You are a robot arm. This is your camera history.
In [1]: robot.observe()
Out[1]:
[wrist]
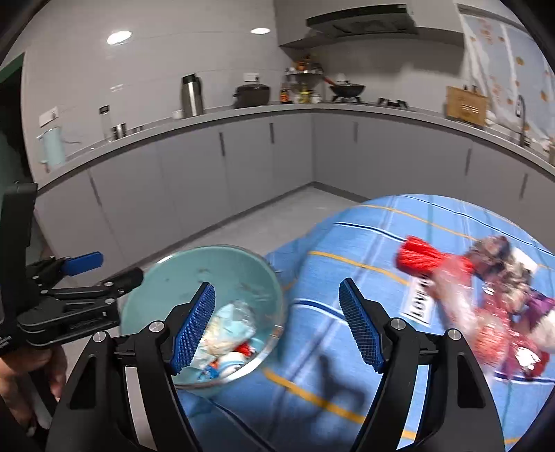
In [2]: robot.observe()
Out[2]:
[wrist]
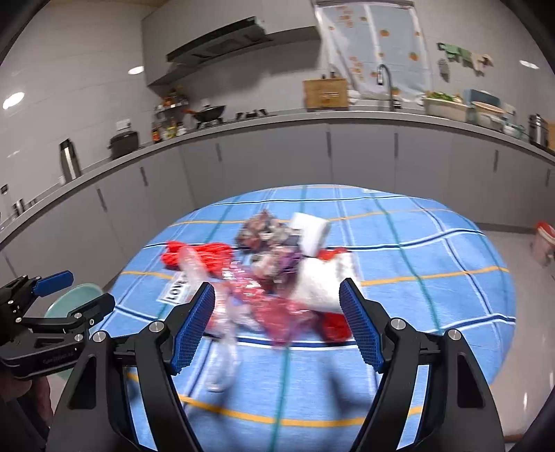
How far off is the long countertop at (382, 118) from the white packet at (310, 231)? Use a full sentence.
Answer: Between the white packet at (310, 231) and the long countertop at (382, 118), the distance is 118.0 cm.
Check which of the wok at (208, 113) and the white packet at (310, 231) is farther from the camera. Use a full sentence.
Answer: Of the wok at (208, 113) and the white packet at (310, 231), the one farther from the camera is the wok.
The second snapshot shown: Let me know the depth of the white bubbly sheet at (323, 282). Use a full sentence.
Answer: The white bubbly sheet at (323, 282) has a depth from the camera of 17.3 cm.
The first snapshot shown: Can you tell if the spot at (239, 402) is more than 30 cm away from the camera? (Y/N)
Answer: N.
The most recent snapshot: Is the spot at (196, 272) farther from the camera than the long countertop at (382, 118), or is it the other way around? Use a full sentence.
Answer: Of the spot at (196, 272) and the long countertop at (382, 118), the more remote from the camera is the long countertop at (382, 118).
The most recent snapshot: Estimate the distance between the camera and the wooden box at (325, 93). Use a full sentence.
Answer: The wooden box at (325, 93) is at a depth of 144.1 cm.
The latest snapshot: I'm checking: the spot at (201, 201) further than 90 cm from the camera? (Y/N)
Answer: Y.
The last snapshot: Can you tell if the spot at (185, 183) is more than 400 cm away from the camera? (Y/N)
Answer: N.
